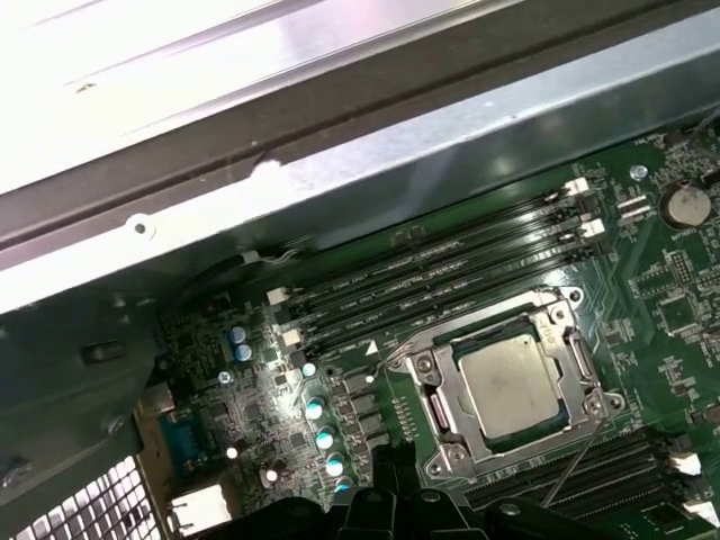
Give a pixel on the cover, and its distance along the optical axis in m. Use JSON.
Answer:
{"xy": [441, 411], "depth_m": 0.215}

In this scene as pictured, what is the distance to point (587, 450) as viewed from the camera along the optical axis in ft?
0.705

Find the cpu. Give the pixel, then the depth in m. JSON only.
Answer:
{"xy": [511, 383], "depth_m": 0.210}

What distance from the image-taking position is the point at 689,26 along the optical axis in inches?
2.87

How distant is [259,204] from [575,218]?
0.604 feet

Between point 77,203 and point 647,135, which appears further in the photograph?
point 647,135

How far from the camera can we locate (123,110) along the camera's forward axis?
24.6 cm

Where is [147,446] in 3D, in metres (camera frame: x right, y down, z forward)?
(-0.092, 0.074, 0.194)

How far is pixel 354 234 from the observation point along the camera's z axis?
20.8cm

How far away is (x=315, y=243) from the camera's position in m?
0.206

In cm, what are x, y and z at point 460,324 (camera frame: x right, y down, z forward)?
(5.0, 2.4, 21.9)

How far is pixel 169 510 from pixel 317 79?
19.3 cm

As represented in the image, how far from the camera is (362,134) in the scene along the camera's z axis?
0.240 ft

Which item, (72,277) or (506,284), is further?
(506,284)

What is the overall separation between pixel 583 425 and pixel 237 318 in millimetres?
177

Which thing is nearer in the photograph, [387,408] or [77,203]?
[77,203]

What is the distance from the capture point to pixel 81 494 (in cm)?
15.0

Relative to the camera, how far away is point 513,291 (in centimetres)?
21.9

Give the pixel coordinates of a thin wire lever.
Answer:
(569, 466)
